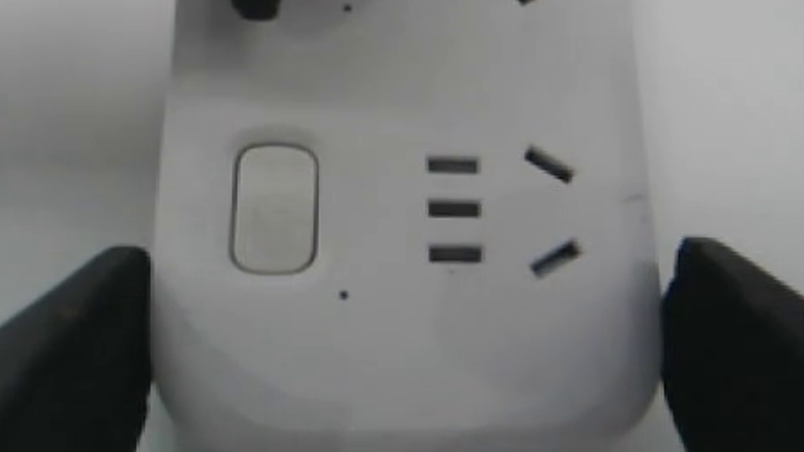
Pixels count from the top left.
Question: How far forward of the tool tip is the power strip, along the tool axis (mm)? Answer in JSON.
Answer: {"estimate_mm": 19}

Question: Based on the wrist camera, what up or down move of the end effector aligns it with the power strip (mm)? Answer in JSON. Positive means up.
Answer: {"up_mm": 30}

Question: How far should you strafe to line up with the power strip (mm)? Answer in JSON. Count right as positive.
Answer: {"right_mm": 4}

